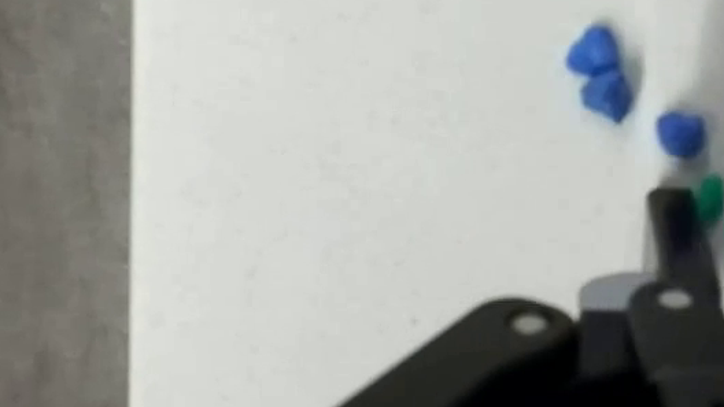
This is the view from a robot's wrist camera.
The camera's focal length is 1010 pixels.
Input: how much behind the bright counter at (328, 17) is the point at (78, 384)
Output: By about 1078 mm.
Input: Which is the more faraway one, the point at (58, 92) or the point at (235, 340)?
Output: My answer is the point at (58, 92).
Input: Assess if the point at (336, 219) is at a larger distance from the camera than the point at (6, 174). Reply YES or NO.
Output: NO.
